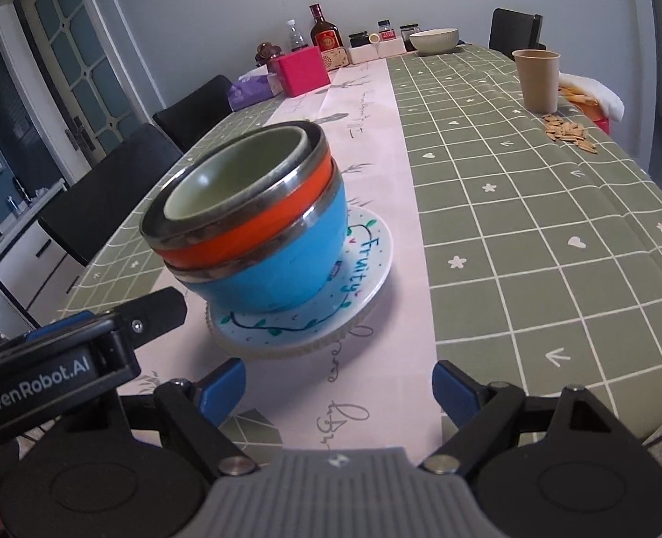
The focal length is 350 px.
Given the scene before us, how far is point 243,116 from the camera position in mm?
897

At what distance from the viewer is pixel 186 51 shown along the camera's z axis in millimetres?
1139

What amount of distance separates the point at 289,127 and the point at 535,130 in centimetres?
33.2

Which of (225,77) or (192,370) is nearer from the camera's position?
(192,370)

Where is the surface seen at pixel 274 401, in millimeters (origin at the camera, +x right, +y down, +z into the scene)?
(-36, 83, 207)

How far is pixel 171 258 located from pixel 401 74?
2.587 feet

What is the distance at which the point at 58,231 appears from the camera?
0.47 meters

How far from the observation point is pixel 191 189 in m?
0.22

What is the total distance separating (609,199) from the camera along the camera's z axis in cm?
24.1

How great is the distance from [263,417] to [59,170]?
7.298ft

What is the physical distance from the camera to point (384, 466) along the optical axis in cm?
5.4

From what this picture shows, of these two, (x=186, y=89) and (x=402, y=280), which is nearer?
(x=402, y=280)

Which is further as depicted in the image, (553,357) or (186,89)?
(186,89)

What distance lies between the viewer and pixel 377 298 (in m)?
0.25

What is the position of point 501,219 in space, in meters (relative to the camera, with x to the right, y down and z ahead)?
(0.143, -0.043, 0.269)

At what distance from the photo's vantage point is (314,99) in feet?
2.55

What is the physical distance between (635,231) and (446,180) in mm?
195

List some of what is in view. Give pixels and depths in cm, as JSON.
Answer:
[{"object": "plate", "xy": [299, 322], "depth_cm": 22.0}]
